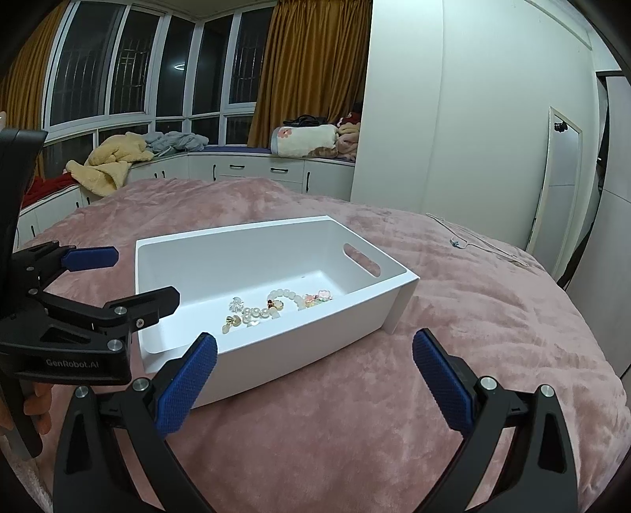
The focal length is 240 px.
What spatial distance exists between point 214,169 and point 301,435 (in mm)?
1971

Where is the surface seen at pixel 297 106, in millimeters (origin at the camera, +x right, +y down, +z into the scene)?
(-160, -1376, 1812)

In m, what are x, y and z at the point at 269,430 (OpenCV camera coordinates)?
(-0.042, 0.153, 0.180)

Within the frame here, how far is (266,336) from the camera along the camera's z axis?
6.35 inches

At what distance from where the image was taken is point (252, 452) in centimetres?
15.8

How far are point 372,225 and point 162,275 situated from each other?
1.653 feet

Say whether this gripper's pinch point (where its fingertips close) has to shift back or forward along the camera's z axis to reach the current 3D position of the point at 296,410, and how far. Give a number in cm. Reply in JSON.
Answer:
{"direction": "forward", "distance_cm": 7.3}

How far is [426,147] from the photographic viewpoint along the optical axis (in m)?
1.059

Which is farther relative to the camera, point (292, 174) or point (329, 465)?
point (292, 174)

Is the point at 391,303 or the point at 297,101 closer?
the point at 391,303

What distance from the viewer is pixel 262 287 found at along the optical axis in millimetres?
363

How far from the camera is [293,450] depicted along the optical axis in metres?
0.166

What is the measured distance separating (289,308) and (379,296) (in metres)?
0.141

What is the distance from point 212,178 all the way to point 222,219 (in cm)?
154.1

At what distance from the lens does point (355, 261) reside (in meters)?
0.385

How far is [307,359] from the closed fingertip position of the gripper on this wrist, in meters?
0.131

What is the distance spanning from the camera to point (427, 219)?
2.305 ft

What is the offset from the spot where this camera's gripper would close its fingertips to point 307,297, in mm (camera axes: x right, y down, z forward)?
(-13, 15, 228)

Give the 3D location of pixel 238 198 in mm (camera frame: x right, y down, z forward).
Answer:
(-199, -165, 583)

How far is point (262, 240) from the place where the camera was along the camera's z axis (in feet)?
1.063

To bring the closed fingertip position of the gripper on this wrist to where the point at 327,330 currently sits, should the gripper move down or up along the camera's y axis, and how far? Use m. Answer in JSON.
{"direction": "down", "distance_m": 0.027}

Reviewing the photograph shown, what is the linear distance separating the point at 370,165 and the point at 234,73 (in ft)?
6.465

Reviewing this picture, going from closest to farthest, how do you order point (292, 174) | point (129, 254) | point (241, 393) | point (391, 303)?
point (241, 393), point (391, 303), point (129, 254), point (292, 174)

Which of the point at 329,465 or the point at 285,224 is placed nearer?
the point at 329,465

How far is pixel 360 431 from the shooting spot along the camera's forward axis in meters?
0.190

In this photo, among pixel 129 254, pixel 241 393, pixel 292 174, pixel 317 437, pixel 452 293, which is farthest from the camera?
pixel 292 174

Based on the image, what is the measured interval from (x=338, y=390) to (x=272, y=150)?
5.262ft
